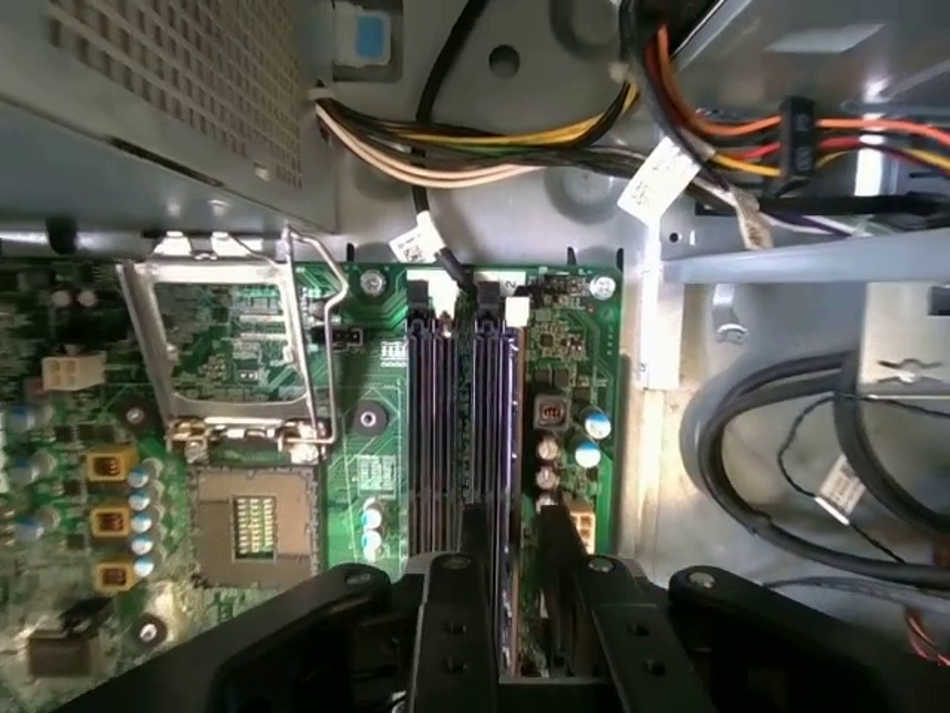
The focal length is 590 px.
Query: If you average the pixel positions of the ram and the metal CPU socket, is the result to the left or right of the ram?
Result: left
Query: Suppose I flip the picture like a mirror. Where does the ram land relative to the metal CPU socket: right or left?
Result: left
